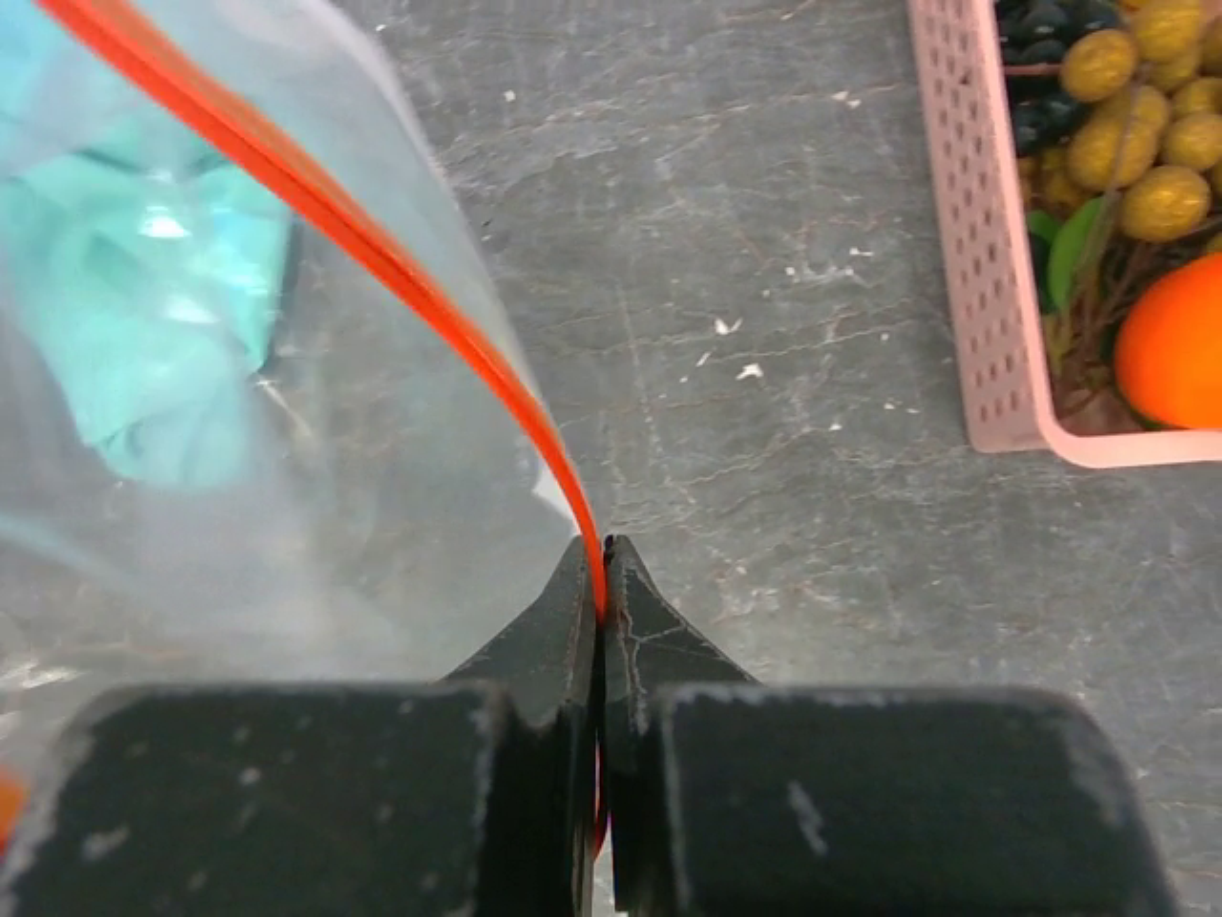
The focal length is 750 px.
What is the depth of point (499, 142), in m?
0.37
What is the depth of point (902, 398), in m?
0.34
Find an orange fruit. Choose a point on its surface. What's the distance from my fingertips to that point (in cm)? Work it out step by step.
Where the fingertips would meet: at (601, 545), depth ≈ 14.9 cm
Orange fruit: at (1169, 342), depth ≈ 24.4 cm
Ahead = object depth - fingertip depth = 24.4 - 14.9 = 9.5 cm
Right of the fingertips ≈ 18.7 cm
Down from the fingertips ≈ -5.6 cm
Distance = sqrt(ahead^2 + right^2 + down^2) = sqrt(9.5^2 + 18.7^2 + (-5.6)^2) = 21.7 cm
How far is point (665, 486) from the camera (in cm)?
34.4
